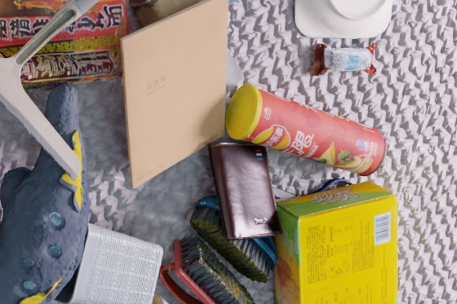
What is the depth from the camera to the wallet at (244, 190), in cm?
94.0
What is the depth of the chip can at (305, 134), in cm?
97.6
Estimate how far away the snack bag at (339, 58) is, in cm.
101.4
